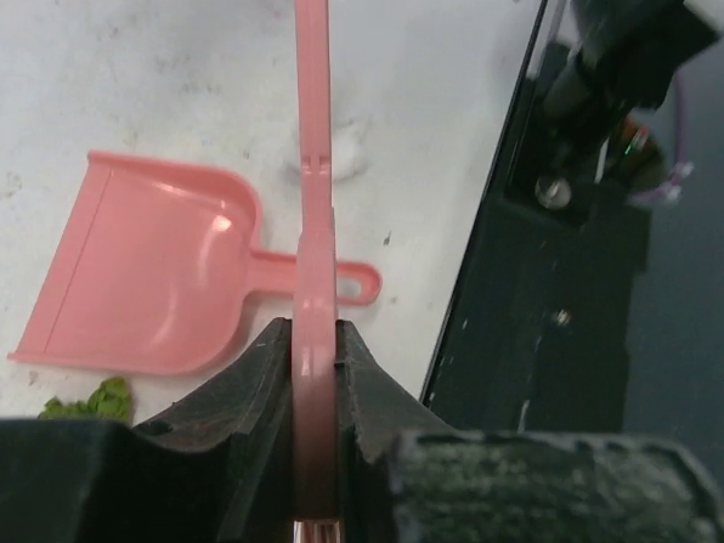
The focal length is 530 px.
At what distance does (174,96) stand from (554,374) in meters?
0.341

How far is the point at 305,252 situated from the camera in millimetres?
129

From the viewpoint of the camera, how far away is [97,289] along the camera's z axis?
316mm

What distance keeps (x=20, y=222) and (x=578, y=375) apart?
1.265ft

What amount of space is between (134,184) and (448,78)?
0.918 ft

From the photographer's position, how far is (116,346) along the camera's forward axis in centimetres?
30.6

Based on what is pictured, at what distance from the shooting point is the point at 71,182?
34.1cm

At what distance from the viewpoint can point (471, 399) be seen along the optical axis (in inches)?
13.70

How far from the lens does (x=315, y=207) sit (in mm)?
134

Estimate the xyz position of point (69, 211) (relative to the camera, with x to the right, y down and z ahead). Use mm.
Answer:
(-191, -39, 332)

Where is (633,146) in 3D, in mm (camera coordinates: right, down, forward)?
(242, -112, 481)

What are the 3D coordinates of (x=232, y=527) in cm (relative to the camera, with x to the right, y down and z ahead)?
(-1.4, 2.7, 5.5)

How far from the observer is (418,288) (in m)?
0.372

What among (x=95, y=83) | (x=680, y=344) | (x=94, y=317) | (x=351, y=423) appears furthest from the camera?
(x=680, y=344)

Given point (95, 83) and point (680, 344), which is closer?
point (95, 83)

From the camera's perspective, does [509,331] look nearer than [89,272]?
No

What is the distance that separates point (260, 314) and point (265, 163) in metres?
0.117

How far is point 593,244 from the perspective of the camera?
42.4 centimetres

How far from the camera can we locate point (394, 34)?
47.0 centimetres

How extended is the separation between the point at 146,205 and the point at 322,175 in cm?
25.1

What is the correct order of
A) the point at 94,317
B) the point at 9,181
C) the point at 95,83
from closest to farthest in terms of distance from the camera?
the point at 94,317 → the point at 9,181 → the point at 95,83

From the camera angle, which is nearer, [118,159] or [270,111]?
[118,159]

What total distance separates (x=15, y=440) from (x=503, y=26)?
562 mm
